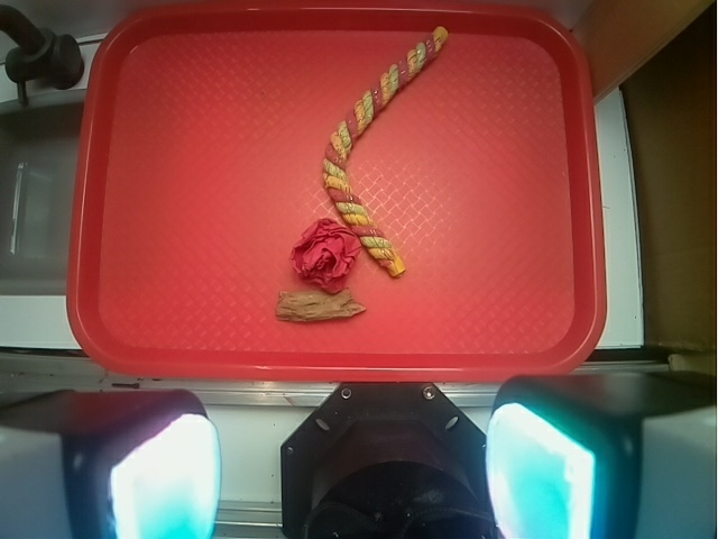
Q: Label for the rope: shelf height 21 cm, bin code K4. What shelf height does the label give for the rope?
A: 21 cm
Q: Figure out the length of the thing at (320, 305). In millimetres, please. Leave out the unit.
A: 62
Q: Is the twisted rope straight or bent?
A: Bent
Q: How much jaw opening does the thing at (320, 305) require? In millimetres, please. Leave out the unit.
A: 21
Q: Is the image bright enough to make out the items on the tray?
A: Yes, they are clearly visible
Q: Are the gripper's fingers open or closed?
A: Open
